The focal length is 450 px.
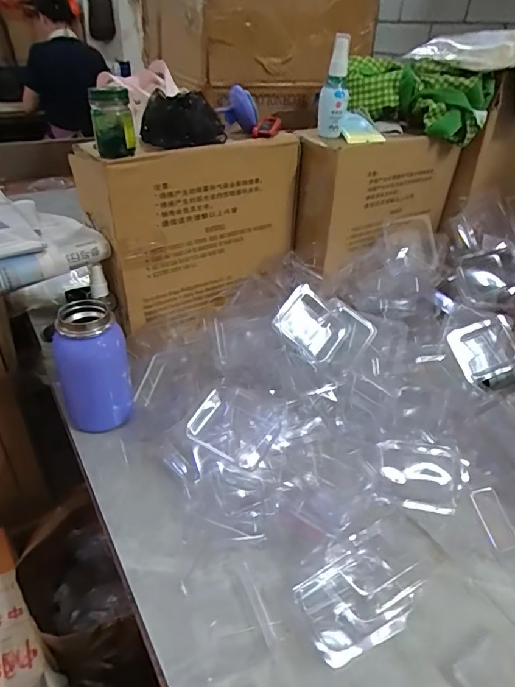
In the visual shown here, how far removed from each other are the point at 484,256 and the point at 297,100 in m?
0.435

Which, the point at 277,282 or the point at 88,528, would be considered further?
the point at 88,528

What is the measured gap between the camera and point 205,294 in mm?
669

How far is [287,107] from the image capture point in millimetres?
820

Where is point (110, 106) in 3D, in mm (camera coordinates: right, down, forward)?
(-158, -253, 482)

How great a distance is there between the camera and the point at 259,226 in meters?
0.668

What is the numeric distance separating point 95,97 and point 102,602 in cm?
69.0

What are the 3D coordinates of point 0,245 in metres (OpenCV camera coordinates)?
(-0.286, -0.109, 0.501)

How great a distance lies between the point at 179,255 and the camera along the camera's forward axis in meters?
0.612

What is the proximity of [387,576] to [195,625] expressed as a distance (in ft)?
0.556

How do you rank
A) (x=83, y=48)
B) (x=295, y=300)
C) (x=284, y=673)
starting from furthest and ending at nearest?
(x=83, y=48), (x=295, y=300), (x=284, y=673)

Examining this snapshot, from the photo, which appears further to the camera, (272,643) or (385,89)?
(385,89)

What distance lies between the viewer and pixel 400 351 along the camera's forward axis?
59.4cm

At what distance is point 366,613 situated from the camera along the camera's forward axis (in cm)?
36.7

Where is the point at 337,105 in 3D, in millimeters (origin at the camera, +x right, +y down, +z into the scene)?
(110, -328, 620)

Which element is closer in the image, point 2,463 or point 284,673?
point 284,673

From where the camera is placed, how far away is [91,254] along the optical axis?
56.0 centimetres

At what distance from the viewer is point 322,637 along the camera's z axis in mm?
356

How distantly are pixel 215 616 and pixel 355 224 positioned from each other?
21.69 inches

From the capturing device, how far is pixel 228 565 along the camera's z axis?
401 millimetres

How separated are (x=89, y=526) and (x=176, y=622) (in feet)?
1.443

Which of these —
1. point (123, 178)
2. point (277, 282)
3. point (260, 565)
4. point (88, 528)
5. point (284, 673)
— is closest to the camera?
point (284, 673)

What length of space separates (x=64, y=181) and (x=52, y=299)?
772 millimetres
